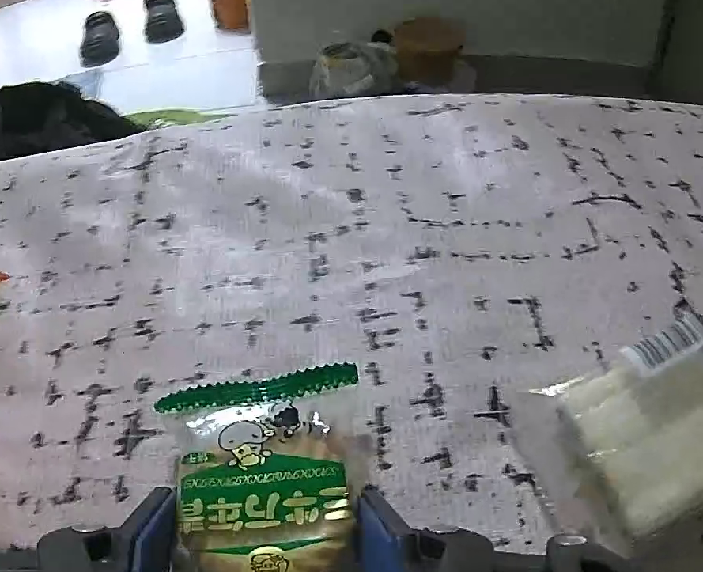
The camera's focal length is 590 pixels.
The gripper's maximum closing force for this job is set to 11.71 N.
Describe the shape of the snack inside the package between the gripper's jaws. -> Round and flat
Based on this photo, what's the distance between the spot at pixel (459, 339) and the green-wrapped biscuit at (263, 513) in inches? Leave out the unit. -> 4.0
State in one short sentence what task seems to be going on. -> The gripper seems to be picking up a packaged snack from a cloth-covered table.
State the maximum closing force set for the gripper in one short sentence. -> The gripper's maximum closing force is set to 11.71 N.
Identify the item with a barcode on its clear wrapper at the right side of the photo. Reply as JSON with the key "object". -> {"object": "packaged food"}
